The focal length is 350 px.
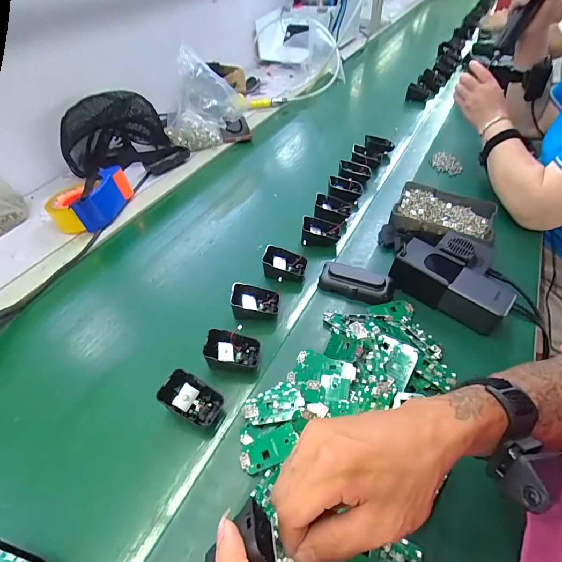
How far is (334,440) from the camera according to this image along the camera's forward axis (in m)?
0.215

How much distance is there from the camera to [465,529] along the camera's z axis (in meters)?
0.344

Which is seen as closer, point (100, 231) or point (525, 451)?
point (525, 451)

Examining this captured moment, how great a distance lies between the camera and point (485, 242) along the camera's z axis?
55.2cm

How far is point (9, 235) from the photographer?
0.690 meters

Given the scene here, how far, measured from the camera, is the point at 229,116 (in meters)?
0.860

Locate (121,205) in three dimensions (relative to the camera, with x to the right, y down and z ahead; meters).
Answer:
(-0.319, -0.152, 0.708)

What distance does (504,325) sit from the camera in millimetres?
491

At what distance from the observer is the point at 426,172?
2.587ft

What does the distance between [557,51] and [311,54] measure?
835 millimetres

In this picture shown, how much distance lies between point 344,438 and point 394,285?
0.363m

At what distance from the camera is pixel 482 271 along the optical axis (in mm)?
507

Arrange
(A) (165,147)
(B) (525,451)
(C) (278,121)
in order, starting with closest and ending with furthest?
(B) (525,451), (A) (165,147), (C) (278,121)

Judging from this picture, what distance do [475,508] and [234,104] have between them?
86.0cm

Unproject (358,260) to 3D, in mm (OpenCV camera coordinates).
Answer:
(128, -34, 584)

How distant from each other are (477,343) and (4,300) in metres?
0.706

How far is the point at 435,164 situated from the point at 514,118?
220 millimetres

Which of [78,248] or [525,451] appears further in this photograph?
[78,248]

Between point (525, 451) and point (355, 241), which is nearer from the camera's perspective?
point (525, 451)

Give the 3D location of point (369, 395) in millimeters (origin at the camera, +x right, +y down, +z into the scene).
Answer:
(98, 128, 395)

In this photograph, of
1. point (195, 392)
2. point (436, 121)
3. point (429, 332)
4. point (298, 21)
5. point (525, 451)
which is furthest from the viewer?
point (298, 21)

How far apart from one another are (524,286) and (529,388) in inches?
12.63

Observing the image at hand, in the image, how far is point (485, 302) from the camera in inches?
18.16
